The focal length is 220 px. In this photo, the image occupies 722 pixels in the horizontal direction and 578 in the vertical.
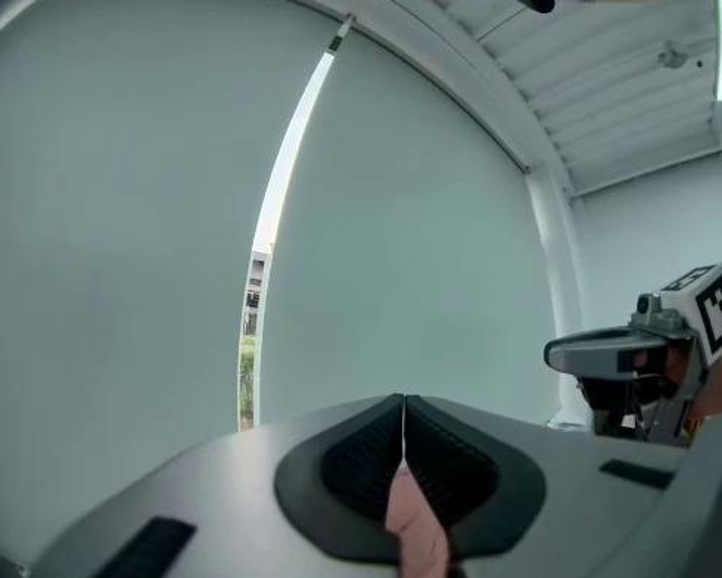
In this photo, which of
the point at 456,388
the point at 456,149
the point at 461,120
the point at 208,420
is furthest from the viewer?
the point at 461,120

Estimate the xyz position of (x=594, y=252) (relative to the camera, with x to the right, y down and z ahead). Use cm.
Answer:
(217.1, -35.4, 138.7)

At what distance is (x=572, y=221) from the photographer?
1414 mm

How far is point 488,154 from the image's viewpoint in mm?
1014

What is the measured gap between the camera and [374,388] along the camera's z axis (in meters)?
0.480

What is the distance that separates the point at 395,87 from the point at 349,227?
73.5cm

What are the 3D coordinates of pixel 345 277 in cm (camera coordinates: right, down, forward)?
(-3.5, -2.5, 50.2)

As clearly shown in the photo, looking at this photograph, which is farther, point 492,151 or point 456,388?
point 492,151

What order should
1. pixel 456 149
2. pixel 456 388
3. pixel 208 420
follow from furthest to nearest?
pixel 456 149
pixel 456 388
pixel 208 420

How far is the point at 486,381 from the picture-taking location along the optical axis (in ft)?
2.149

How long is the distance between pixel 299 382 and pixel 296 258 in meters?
0.247

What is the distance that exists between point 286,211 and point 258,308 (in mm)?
210

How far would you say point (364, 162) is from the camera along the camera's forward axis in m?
0.583

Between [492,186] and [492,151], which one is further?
[492,151]

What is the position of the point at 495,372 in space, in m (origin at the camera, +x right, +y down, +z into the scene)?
(0.483, 0.310, 0.686)

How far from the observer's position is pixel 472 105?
94.6 centimetres

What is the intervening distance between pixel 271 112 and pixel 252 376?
1.945ft

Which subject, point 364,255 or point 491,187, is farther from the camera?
point 491,187

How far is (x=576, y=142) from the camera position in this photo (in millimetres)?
1175

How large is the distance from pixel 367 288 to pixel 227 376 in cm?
33.7

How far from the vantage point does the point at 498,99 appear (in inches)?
36.22

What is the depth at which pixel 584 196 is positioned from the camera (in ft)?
4.868

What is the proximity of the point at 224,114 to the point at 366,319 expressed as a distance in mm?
578
